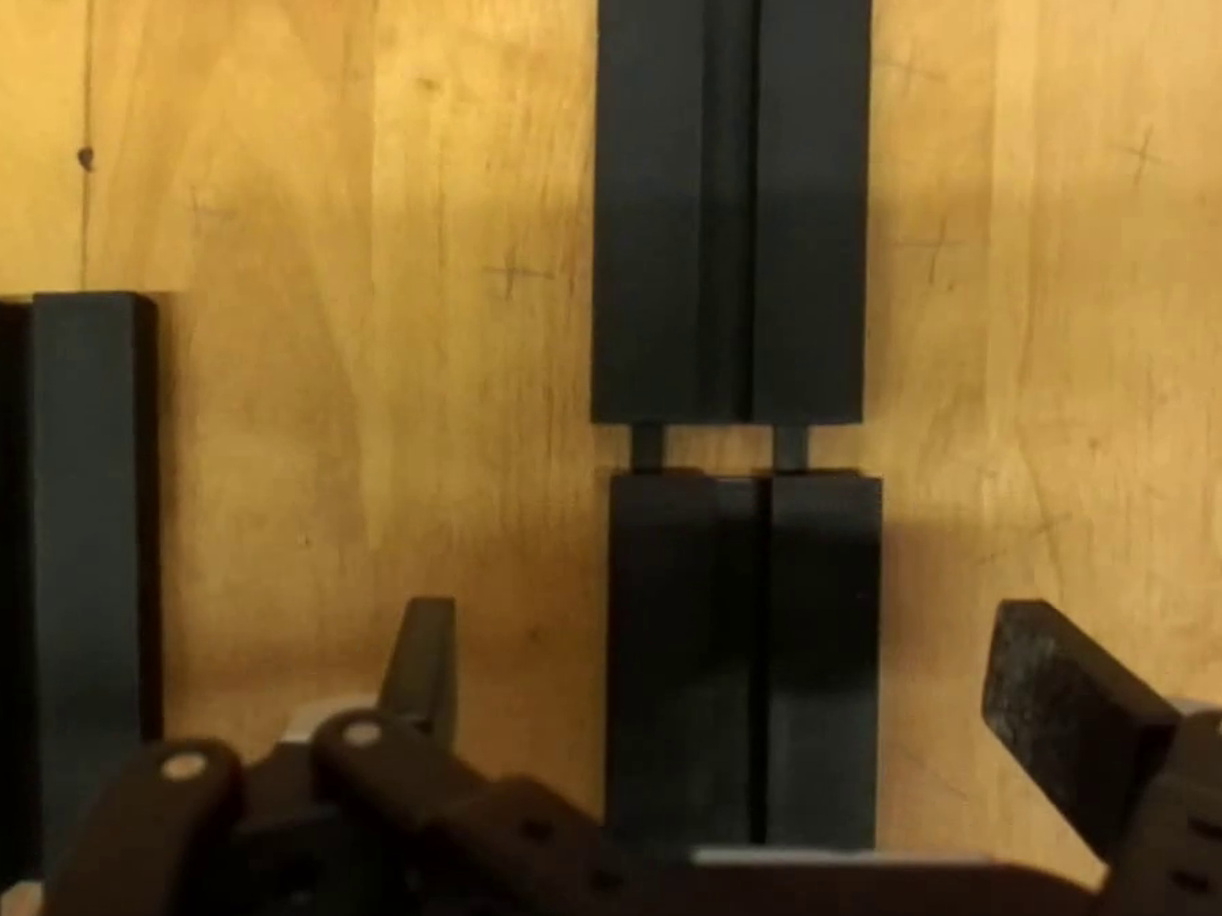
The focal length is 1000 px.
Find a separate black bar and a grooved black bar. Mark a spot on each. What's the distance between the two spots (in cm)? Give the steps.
Separate black bar: at (821, 640), depth ≈ 23.3 cm
Grooved black bar: at (95, 419), depth ≈ 24.6 cm
Gap across the image ≈ 18.3 cm
Depth gap = 24.6 - 23.3 = 1.3 cm
Distance = √(gap across the image² + depth gap²) = √(18.3² + 1.3²) = 18.3 cm
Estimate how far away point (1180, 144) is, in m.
0.239
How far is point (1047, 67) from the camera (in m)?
0.241
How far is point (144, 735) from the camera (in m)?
0.249
